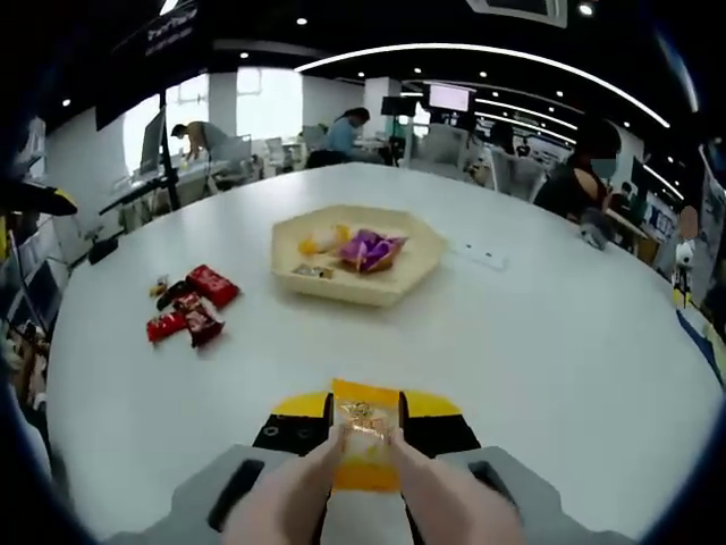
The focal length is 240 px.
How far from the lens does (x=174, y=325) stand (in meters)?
0.168

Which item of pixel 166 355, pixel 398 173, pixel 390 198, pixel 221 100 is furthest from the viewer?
pixel 221 100

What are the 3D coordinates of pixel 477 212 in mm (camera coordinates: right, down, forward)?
(243, -150, 478)

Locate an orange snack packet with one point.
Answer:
(365, 432)

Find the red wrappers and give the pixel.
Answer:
[187,304]

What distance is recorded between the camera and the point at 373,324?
0.654ft

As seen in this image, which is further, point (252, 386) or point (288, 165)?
point (288, 165)

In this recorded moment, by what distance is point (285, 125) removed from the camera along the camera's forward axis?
4343 mm

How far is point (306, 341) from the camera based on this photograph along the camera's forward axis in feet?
0.591

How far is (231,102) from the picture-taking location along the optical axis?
3.179 metres

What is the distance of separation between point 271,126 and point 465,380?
5.658 m

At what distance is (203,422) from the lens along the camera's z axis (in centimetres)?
11.0

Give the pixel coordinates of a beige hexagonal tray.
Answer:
(399, 283)

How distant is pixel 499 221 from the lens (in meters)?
0.449

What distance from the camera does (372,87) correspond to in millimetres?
4735

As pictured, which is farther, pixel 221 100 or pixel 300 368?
pixel 221 100

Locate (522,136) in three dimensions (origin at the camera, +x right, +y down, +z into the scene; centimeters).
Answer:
(400.9, -371.8, 440.3)

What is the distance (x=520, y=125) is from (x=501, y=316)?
22.569 feet

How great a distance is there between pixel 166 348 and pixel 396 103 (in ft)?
13.393

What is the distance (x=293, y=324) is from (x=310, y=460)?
149mm
